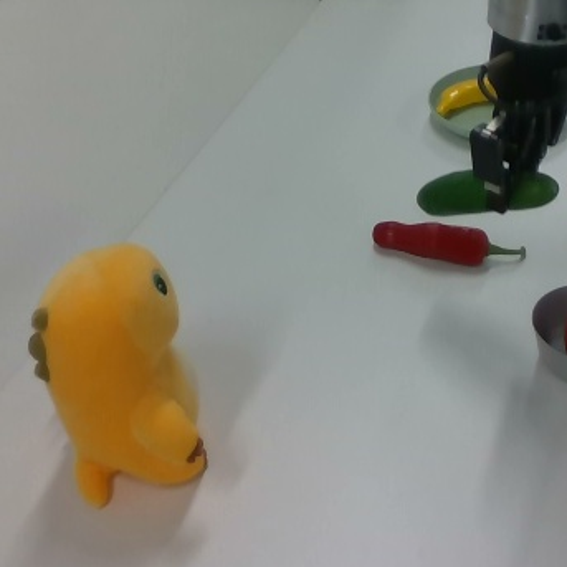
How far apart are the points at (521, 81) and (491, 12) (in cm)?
6.5
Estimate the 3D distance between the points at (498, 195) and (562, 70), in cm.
13.6
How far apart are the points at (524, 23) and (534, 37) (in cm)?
1.4
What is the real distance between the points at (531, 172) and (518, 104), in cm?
11.0
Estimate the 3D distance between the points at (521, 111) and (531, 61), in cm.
5.5
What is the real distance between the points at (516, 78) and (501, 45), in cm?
3.1
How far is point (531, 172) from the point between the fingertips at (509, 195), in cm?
3.0
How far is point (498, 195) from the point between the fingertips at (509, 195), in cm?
4.1
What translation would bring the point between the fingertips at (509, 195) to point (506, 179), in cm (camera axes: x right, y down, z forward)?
-1.3, -1.4, -5.1
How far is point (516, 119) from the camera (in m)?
0.894
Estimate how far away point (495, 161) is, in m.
0.893
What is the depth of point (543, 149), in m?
0.961
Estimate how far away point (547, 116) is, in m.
0.921
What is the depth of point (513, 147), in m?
0.915
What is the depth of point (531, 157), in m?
0.969
